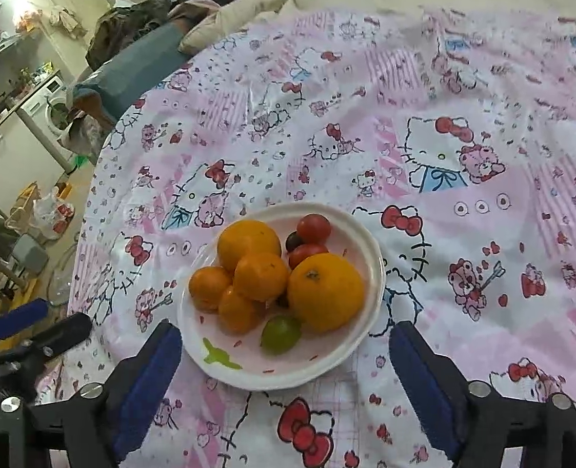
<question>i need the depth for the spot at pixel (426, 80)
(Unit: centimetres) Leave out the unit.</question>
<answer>40.3</answer>
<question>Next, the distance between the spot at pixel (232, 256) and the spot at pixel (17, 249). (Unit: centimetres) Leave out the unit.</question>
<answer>204.1</answer>
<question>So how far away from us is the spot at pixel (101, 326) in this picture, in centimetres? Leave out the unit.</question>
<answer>31.2</answer>
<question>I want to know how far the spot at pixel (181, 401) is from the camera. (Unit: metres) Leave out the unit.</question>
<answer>0.255</answer>
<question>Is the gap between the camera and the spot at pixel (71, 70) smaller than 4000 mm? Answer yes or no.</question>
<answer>yes</answer>
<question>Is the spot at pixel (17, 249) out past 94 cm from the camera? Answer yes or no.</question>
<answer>yes</answer>
